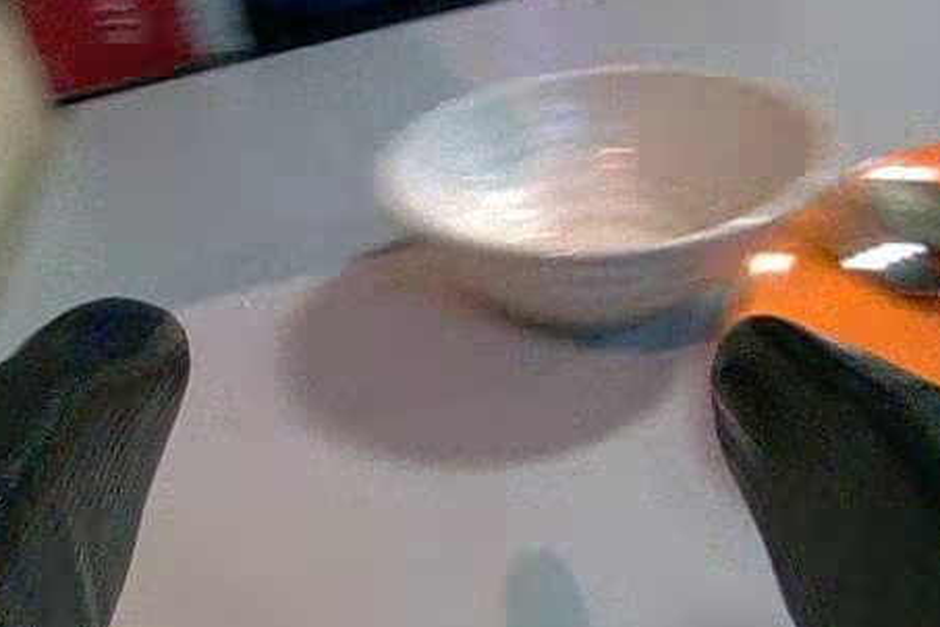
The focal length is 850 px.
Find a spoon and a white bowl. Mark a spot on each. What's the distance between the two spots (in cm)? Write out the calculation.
Spoon: at (905, 266), depth: about 29.9 cm
White bowl: at (584, 198), depth: about 36.3 cm
Offset in the image plane: about 10.4 cm
Depth offset = 36.3 - 29.9 = 6.4 cm
Total distance = sqrt(offset in the image plane^2 + depth offset^2) = sqrt(10.4^2 + 6.4^2) = 12.2 cm
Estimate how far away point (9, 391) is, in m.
0.072
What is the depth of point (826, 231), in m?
0.319
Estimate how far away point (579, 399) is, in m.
0.288
